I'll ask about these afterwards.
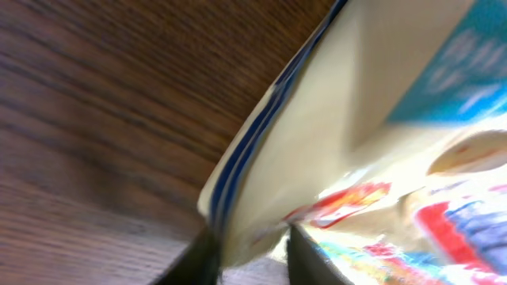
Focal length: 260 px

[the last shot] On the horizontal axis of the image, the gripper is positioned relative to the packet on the left.
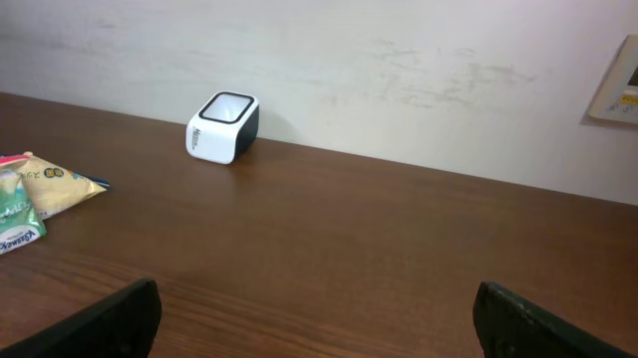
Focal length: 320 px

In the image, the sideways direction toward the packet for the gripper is left.
